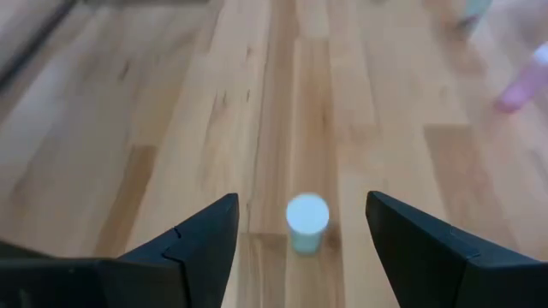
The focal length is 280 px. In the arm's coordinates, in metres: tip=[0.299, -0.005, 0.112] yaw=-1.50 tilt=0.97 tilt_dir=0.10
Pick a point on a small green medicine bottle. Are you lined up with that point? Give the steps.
Small green medicine bottle: at (307, 224)
Where the gripper would land if lowered straight down: (297, 274)
Error right in the picture ≈ 0.006 m
Error up in the picture ≈ 0.015 m
Picture right, in the arm's axes = (cos(yaw), sin(yaw)) = (cos(-1.50), sin(-1.50)) = (0.071, -0.997)
Picture up, in the arm's axes = (-sin(yaw), cos(yaw)) = (0.997, 0.071)
Move = error right × picture right + error up × picture up = 0.006 × (0.071, -0.997) + 0.015 × (0.997, 0.071) = (0.015, -0.005) m
Goal = tip + move = (0.299, -0.005) + (0.015, -0.005) = (0.314, -0.010) m
Length of the move = √(0.015² + (-0.005)²) = 0.016 m
Lined up (within 0.02 m)? 0.016 < 0.02, so yes
